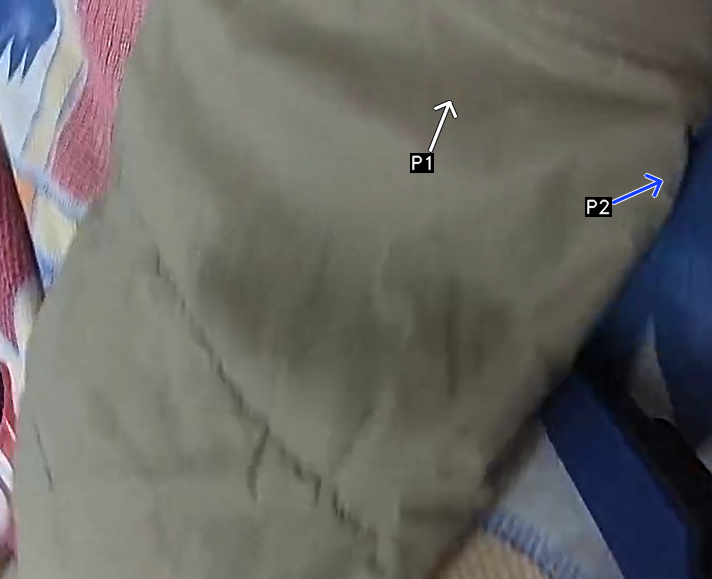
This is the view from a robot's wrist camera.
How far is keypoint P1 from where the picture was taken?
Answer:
105 mm.
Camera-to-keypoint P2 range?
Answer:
88 mm.
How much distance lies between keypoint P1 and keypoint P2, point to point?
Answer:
38 mm.
